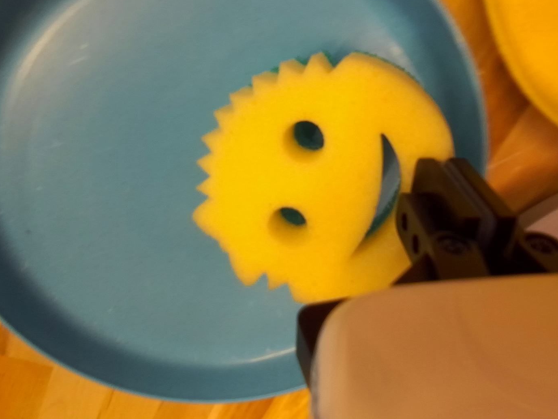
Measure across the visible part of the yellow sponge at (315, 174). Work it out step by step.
True size ≈ 9.7 cm
Edges: (271, 286), (364, 54)
Size in the image = √((364 − 271)² + (286 − 54)²) = 250 px
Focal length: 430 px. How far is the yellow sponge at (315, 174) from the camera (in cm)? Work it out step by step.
Distance from the camera = focal length × true size ÷ size in the image = 430 × 9.7 ÷ 250 = 16.7 cm
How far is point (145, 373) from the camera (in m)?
0.25
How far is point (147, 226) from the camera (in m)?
0.23
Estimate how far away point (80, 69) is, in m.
0.19
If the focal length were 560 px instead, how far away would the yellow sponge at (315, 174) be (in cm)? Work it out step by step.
Distance from the camera = focal length × true size ÷ size in the image = 560 × 9.7 ÷ 250 = 21.7 cm
